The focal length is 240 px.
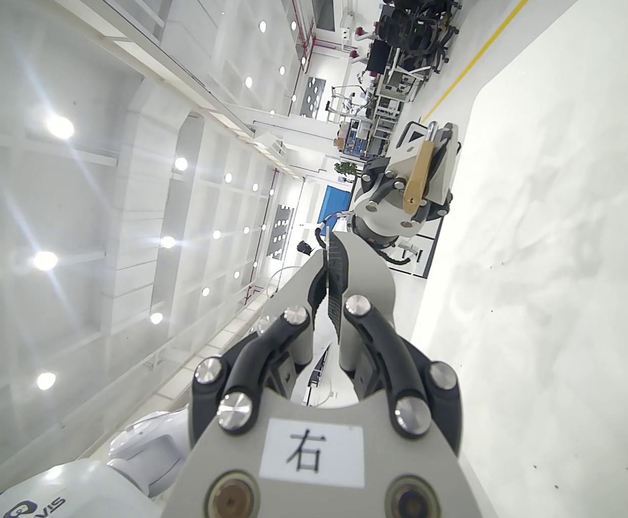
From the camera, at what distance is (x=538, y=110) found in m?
0.291

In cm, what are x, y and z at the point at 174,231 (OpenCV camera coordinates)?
(-248.0, -50.0, 426.2)

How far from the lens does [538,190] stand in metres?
0.274

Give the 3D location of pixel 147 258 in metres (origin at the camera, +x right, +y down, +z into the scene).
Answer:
(-2.662, -0.008, 3.815)

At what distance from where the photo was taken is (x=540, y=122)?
28.5cm

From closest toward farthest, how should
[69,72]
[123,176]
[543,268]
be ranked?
[543,268] < [69,72] < [123,176]

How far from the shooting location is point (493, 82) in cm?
41.3

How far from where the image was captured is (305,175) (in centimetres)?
667.0

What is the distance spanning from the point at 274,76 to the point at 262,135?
1.750 metres

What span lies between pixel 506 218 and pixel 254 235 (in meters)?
7.006

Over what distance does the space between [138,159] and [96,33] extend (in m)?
1.436

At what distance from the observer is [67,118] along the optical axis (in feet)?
7.714

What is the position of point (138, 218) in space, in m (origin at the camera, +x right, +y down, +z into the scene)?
(-2.573, -0.596, 3.466)

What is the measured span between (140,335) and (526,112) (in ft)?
17.597

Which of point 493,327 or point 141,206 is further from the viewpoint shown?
point 141,206

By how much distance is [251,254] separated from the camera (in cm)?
720.0

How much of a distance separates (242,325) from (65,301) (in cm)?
407.6

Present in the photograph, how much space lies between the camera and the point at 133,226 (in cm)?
342.1

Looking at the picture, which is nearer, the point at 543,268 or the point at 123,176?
the point at 543,268

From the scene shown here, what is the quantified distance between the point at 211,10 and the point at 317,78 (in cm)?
349.3

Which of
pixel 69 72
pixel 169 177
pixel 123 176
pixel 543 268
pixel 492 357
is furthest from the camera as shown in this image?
pixel 169 177

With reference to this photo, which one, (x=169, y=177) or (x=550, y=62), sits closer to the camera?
(x=550, y=62)

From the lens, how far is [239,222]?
6118 millimetres
